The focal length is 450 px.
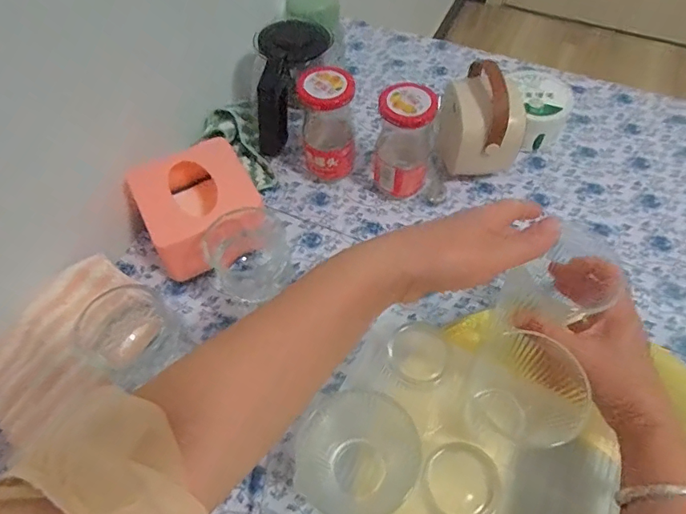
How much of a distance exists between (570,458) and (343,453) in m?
0.175

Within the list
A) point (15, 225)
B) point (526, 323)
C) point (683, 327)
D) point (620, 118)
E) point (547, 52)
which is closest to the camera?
point (526, 323)

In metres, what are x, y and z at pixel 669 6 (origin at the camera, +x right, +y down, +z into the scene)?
(1.183, -0.907, 1.628)

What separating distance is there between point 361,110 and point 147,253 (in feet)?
1.096

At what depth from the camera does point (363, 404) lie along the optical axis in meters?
0.369

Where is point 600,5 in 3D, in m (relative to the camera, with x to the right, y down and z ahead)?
(0.968, -0.946, 1.692)

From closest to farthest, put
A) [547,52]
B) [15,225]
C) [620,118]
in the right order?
1. [15,225]
2. [620,118]
3. [547,52]

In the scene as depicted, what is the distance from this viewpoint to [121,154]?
461 mm

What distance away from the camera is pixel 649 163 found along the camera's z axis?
1.861ft

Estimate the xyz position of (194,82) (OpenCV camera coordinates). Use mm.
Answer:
(-169, -199, 520)

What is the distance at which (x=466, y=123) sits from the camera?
1.562ft

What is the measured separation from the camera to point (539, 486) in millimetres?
343

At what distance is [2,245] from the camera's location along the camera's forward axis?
1.275ft

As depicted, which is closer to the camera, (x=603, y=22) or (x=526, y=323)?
(x=526, y=323)

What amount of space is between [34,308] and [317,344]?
1.016ft

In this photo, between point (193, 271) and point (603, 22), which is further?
point (603, 22)

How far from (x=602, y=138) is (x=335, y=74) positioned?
0.371 m

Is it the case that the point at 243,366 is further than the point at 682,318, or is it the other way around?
the point at 682,318

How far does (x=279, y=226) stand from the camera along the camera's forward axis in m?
0.520

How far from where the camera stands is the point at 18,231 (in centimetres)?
39.6

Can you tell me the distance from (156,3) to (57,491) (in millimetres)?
416

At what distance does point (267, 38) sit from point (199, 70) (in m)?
0.086

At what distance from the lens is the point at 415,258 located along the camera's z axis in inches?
10.12
